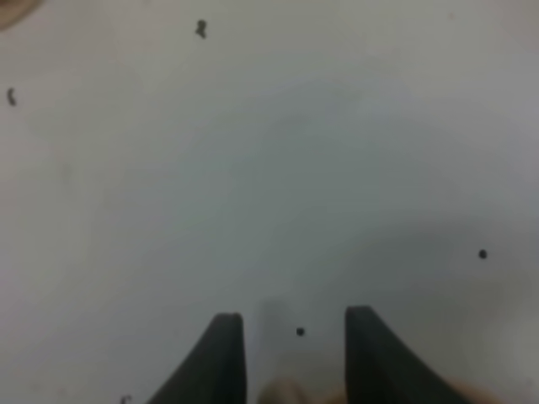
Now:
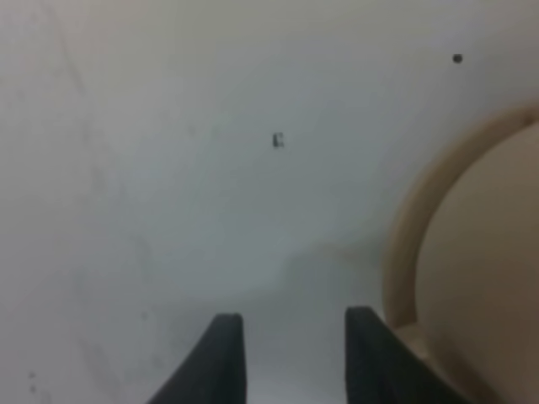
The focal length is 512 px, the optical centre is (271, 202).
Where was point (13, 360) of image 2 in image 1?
out of view
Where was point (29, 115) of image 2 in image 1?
out of view
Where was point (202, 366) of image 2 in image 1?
on the gripper
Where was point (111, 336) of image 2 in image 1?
out of view
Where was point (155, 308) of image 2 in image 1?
out of view
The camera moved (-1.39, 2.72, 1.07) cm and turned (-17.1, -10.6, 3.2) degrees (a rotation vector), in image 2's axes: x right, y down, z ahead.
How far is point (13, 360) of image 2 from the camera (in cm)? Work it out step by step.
Same point in image 1: out of view, so can't triangulate
Depth by eye ≈ 17.0 cm
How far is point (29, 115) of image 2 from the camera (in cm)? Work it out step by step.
Same point in image 1: out of view, so can't triangulate
Depth by eye ≈ 15.7 cm
